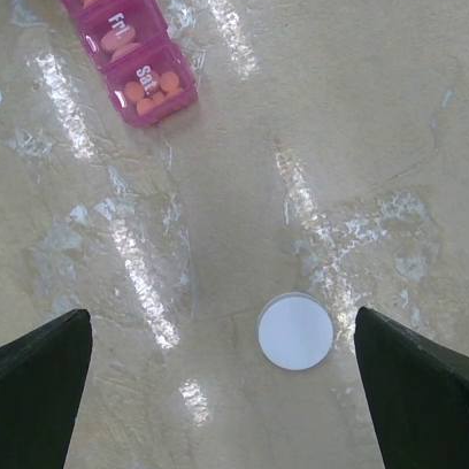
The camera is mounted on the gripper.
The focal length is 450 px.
- Out of the small white round disc and the pink pill-organiser strip, which is closer to the end effector?
(A) the small white round disc (B) the pink pill-organiser strip
- A
